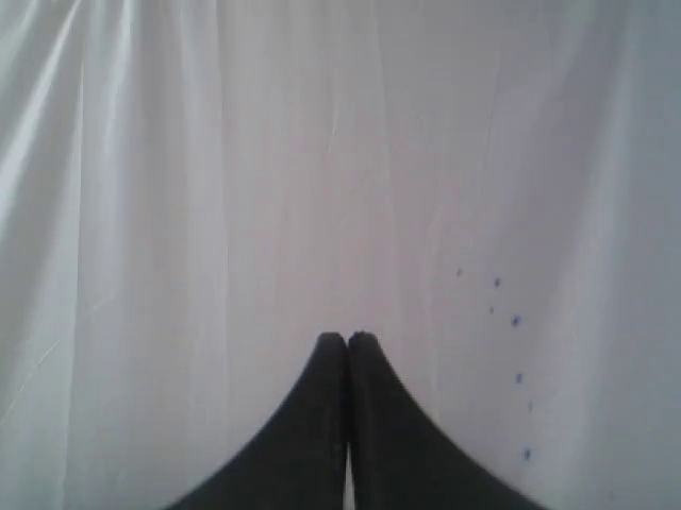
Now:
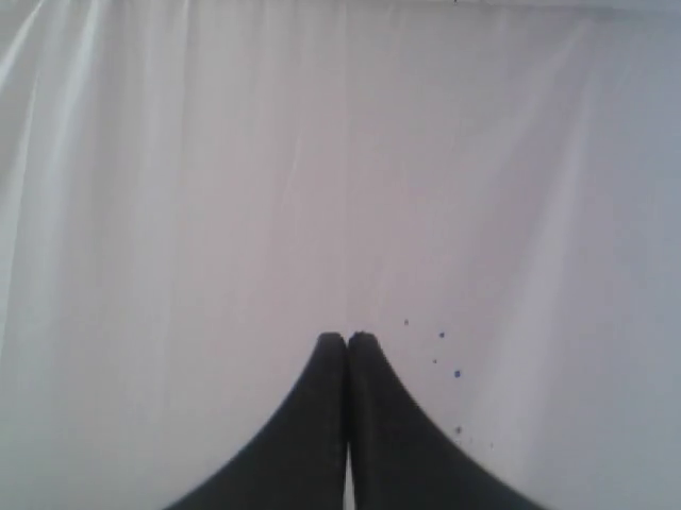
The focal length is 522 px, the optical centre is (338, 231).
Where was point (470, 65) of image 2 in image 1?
[507, 0]
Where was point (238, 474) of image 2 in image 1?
on the gripper
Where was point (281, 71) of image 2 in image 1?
[315, 28]
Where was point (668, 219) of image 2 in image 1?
out of view
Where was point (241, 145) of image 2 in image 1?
[281, 103]
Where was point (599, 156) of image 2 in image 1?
[651, 80]
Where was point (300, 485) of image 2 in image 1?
on the gripper
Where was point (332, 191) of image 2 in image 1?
[375, 140]
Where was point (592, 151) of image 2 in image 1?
[642, 75]
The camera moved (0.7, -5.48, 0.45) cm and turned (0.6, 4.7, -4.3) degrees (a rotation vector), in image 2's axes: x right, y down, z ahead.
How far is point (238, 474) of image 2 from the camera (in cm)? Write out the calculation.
Same point in image 1: it moves with the camera, so can't triangulate
Depth ≈ 6.7 cm
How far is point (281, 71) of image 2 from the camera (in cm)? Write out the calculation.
Same point in image 1: (315, 28)
Lens distortion: small
Corrected for the turn = (315, 28) rotated by (-0.6, -4.7, 4.3) degrees = (287, 30)
Parallax in y = 30 - 71 = -41 px
Pixels from centre = 30 - 231 = -201 px
Depth = (focal length * move down - pixels from centre * move ahead) / parallax = (522 * (-5.48) - (-201) * 0.45) / (-41) = (-2860.56 - (-90.45)) / (-41) = -2770.11 / (-41) = 67.6 cm
